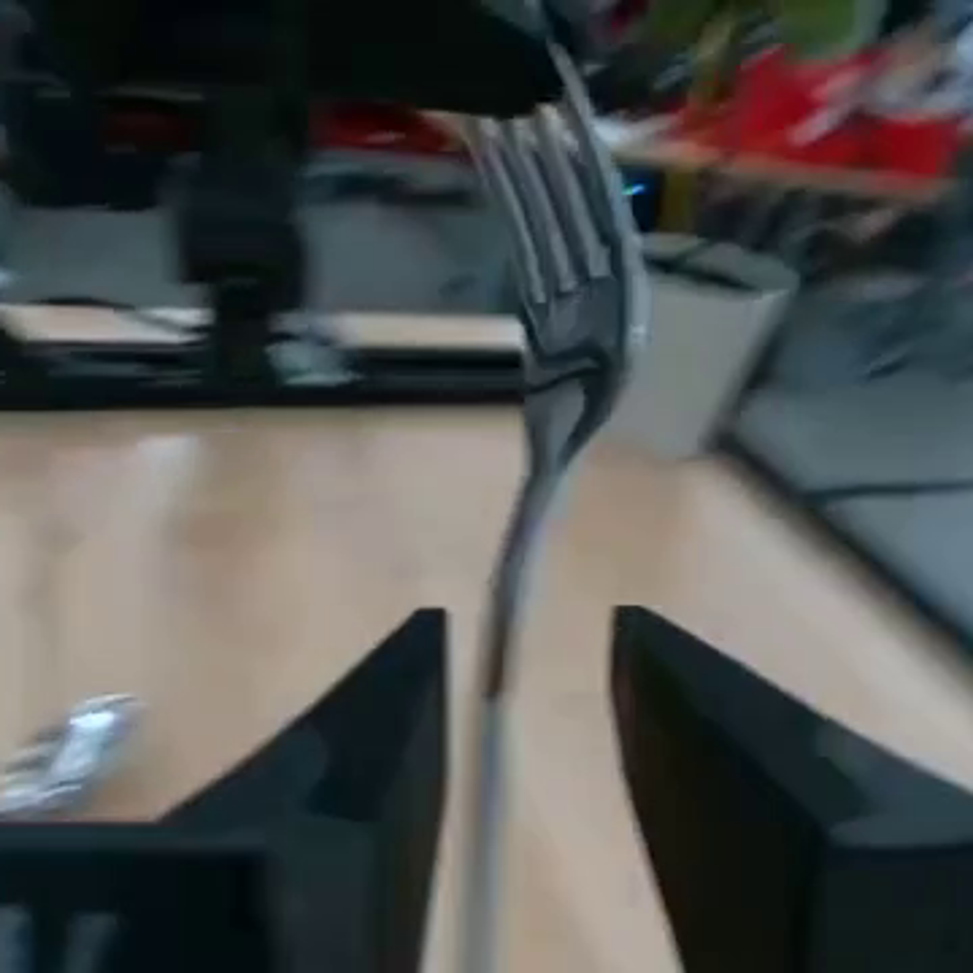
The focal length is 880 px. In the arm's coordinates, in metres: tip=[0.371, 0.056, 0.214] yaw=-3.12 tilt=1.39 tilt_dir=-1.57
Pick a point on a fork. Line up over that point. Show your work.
Fork: at (541, 160)
Spot straight below the gripper: below the picture
Gap right in the picture ≈ -0.002 m
Gap up in the picture ≈ 0.037 m
Picture right, in the arm's axes = (cos(yaw), sin(yaw)) = (cos(-3.12), sin(-3.12)) = (-1.000, -0.022)
Picture up, in the arm's axes = (-sin(yaw), cos(yaw)) = (0.022, -1.000)
Move = gap right × picture right + gap up × picture up = -0.002 × (-1.000, -0.022) + 0.037 × (0.022, -1.000) = (0.003, -0.037) m
New position = tip + move = (0.371, 0.056) + (0.003, -0.037) = (0.374, 0.019) m
Distance to move = √(0.003² + (-0.037)²) = 0.037 m
Lined up before moving (within 0.02 m)? 0.037 ≥ 0.02, so no
